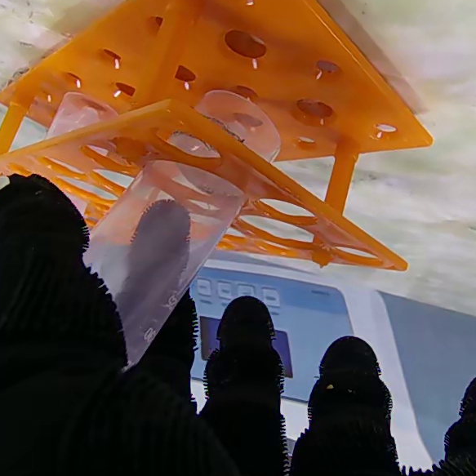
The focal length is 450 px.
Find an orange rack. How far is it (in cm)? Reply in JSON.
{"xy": [224, 28], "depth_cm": 12.6}
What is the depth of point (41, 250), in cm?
7.9
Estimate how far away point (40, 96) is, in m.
0.213
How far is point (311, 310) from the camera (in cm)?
68.2
